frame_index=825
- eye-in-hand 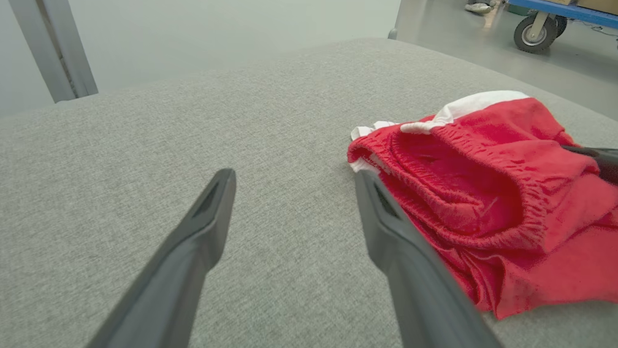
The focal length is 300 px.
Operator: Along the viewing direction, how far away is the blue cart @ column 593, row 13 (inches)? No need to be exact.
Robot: 52 inches.
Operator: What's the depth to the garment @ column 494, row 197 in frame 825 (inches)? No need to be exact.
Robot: 7 inches.
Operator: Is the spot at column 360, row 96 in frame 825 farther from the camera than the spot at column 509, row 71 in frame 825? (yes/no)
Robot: No.
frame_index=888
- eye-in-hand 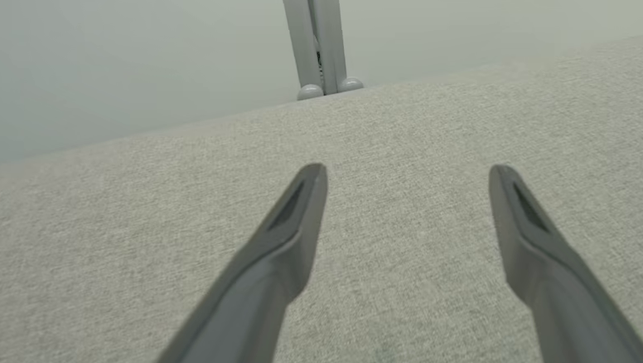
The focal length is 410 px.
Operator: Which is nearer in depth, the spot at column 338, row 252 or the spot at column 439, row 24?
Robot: The spot at column 338, row 252.
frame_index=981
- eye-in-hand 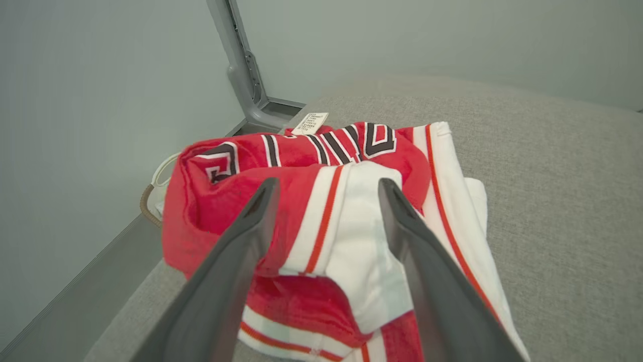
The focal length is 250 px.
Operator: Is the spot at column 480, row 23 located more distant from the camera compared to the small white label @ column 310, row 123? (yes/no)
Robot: Yes.
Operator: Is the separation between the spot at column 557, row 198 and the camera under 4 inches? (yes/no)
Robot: No.
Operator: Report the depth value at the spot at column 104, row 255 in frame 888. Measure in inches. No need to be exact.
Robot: 9 inches.
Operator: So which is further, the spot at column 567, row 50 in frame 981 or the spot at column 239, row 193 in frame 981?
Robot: The spot at column 567, row 50 in frame 981.
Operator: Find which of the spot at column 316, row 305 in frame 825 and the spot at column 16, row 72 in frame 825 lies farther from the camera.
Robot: The spot at column 16, row 72 in frame 825.
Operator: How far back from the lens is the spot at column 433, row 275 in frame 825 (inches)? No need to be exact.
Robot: 3 inches.
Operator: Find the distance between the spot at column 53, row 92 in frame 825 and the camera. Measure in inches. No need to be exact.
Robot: 19 inches.
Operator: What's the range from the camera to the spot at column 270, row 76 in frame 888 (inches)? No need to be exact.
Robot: 24 inches.
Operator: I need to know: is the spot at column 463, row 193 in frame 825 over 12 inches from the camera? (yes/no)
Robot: No.
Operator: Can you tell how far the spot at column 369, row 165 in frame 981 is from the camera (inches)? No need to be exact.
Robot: 6 inches.
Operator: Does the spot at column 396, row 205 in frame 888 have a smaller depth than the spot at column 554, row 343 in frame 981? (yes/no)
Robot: No.
